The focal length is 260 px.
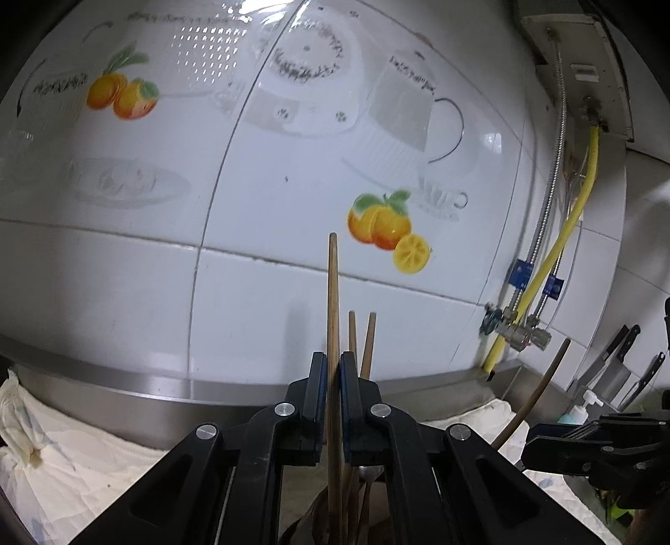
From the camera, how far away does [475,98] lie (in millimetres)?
196

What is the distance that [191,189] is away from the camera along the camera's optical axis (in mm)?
136

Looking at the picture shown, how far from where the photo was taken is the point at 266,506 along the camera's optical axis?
0.042m

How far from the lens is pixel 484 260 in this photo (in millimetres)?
289

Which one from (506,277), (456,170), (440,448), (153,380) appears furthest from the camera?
(506,277)

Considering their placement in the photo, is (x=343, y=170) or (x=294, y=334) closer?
(x=343, y=170)

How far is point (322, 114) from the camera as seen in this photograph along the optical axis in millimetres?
151

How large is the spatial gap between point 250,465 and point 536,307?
1.667 ft

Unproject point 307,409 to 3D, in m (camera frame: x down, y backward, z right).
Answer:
(0.040, -0.082, -0.010)

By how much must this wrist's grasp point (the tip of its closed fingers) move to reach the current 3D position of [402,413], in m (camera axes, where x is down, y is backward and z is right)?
(0.006, 0.053, 0.023)

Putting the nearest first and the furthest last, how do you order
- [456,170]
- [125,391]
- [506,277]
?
[125,391] < [456,170] < [506,277]

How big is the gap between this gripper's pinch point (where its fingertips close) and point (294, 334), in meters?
0.085

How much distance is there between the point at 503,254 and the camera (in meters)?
0.307

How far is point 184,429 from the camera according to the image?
0.162 meters

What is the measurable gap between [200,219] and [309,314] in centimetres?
11.1

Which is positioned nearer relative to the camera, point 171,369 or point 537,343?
point 171,369

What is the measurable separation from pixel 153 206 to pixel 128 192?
0.070 feet

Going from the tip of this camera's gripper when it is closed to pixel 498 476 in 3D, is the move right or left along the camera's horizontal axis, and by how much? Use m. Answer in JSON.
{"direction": "right", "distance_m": 0.043}

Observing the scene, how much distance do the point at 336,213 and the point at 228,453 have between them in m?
0.166

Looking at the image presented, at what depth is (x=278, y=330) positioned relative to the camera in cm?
20.1

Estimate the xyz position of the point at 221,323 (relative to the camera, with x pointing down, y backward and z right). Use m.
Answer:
(0.024, -0.178, -0.085)

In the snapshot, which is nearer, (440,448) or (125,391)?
(440,448)

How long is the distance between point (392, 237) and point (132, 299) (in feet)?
0.695

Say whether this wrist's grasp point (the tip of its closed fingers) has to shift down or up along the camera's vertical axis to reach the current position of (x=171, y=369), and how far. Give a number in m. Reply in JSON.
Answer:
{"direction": "down", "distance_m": 0.027}

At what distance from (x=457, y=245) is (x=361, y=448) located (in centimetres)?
24.5

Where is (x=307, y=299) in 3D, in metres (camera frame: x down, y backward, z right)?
(0.006, -0.202, -0.022)

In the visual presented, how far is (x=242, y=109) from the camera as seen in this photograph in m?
0.128
